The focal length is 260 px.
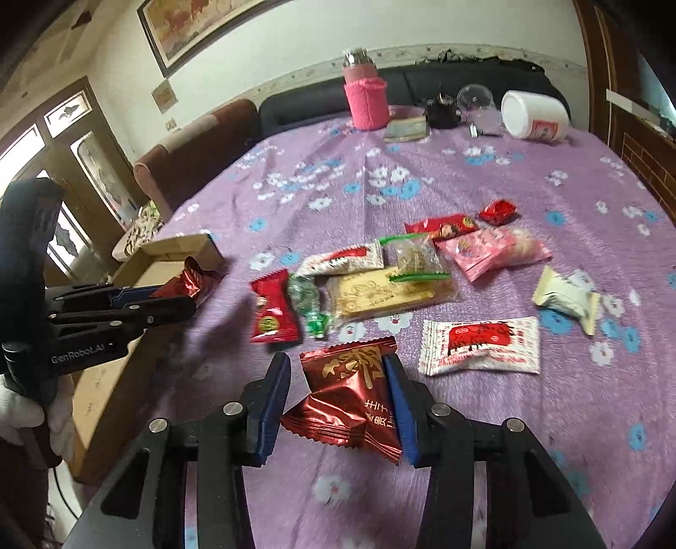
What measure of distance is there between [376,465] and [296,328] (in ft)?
0.349

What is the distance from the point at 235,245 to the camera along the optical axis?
0.975 feet

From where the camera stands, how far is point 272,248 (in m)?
0.265

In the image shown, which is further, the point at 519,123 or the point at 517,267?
the point at 519,123

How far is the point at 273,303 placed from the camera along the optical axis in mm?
193

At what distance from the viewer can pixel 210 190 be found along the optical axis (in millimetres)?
475

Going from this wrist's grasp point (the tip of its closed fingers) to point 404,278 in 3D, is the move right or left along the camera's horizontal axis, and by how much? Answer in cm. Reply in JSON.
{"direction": "right", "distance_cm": 4.4}

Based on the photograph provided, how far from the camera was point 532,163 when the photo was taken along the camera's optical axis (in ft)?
0.804

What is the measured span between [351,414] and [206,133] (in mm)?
1676

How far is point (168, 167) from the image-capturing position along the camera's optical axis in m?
1.057

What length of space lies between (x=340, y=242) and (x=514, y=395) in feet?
0.625

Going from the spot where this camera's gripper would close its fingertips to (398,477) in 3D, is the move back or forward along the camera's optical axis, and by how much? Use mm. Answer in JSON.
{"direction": "back", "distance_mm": 22}

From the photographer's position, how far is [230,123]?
133.5cm

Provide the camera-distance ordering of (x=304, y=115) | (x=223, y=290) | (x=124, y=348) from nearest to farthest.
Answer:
1. (x=124, y=348)
2. (x=223, y=290)
3. (x=304, y=115)

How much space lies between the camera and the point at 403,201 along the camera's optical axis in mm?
252

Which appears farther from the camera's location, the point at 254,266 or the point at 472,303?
the point at 254,266

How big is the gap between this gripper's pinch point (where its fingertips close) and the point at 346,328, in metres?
0.051

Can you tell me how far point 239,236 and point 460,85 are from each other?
1.341 metres

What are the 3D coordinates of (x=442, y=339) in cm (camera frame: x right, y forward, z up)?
(6.5, 14.5, -2.9)

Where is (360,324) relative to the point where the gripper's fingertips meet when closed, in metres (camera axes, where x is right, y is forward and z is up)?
(0.017, 0.049, 0.014)

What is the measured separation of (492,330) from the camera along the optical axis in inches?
5.00

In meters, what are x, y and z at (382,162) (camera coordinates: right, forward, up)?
(0.063, 0.303, 0.167)

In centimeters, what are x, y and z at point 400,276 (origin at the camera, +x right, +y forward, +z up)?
(4.2, 16.0, 1.0)

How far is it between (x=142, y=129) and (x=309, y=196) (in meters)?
3.064

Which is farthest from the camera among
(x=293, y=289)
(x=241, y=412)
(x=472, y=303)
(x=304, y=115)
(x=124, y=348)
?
(x=304, y=115)

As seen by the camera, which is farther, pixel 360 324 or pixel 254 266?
pixel 254 266

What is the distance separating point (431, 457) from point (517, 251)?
6.42 inches
